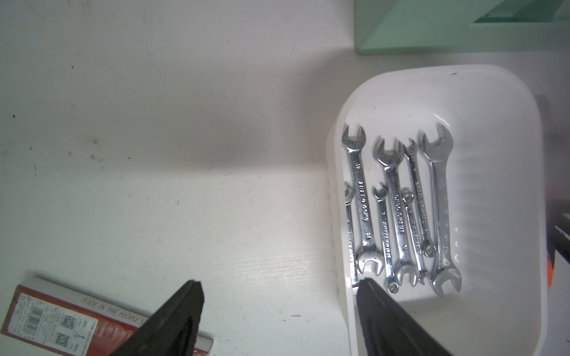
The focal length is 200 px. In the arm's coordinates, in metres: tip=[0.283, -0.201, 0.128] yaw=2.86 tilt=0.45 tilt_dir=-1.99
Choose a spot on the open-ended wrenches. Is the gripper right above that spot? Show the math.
Open-ended wrenches: at (397, 210)
Spot straight below the gripper: (275, 223)
Error right in the image ≈ 0.132 m
Error up in the image ≈ 0.011 m
Image right, in the arm's axes = (cos(yaw), sin(yaw)) = (cos(2.86), sin(2.86)) = (-0.961, 0.278)
Image up, in the arm's axes = (-sin(yaw), cos(yaw)) = (-0.278, -0.961)
Move = error right × image right + error up × image up = 0.132 × (-0.961, 0.278) + 0.011 × (-0.278, -0.961) = (-0.130, 0.026) m
Target = tip + move = (0.283, -0.201) + (-0.130, 0.026) = (0.153, -0.175) m
Distance to move = √((-0.130)² + 0.026²) = 0.133 m
Lined up (within 0.02 m)? 0.133 ≥ 0.02, so no
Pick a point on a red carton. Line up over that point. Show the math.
Red carton: at (55, 320)
Spot straight below the gripper: (275, 223)
Error right in the image ≈ -0.210 m
Error up in the image ≈ -0.080 m
Image right, in the arm's axes = (cos(yaw), sin(yaw)) = (cos(2.86), sin(2.86)) = (-0.961, 0.278)
Image up, in the arm's axes = (-sin(yaw), cos(yaw)) = (-0.278, -0.961)
Move = error right × image right + error up × image up = -0.210 × (-0.961, 0.278) + (-0.080) × (-0.278, -0.961) = (0.224, 0.019) m
Target = tip + move = (0.283, -0.201) + (0.224, 0.019) = (0.507, -0.182) m
Distance to move = √(0.224² + 0.019²) = 0.225 m
Lined up before the move (within 0.02 m)? 0.225 ≥ 0.02, so no
